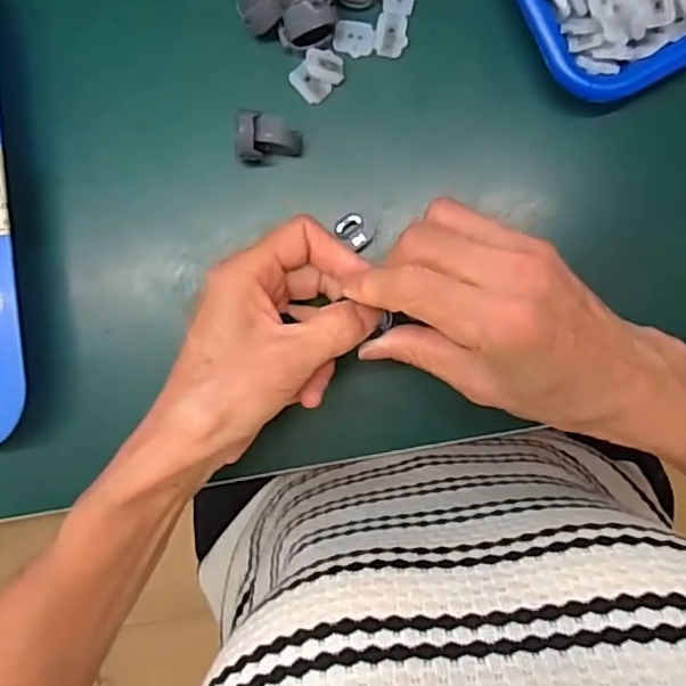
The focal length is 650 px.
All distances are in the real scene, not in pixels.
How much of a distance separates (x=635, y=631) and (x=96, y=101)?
369mm

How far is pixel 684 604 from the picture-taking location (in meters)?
0.228

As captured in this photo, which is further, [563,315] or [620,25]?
[620,25]

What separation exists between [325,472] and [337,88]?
0.240 metres

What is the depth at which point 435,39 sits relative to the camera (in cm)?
35.1

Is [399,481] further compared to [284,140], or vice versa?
[399,481]

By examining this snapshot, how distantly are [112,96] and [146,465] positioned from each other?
0.727 feet

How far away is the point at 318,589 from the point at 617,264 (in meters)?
0.267

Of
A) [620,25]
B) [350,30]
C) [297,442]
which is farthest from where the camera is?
[297,442]

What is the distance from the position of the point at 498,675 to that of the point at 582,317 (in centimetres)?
13.7

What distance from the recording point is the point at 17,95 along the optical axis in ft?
1.218

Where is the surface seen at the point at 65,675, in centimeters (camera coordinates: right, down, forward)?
(-12.7, 15.2, 29.6)

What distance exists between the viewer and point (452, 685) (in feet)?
0.725

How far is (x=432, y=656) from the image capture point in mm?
230

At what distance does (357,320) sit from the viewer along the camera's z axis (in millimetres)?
283

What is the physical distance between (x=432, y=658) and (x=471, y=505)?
0.099 m

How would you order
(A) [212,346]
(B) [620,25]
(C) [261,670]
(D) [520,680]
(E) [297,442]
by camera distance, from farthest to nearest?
(E) [297,442], (B) [620,25], (A) [212,346], (C) [261,670], (D) [520,680]

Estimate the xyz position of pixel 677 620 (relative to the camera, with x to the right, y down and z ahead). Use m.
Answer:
(0.115, 0.096, 0.223)

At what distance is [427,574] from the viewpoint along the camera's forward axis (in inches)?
10.26

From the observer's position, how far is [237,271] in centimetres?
27.6

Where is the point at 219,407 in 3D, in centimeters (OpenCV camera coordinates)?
(-5.0, 2.6, 26.1)

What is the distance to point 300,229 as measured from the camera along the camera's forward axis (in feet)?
0.957

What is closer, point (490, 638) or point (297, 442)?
point (490, 638)
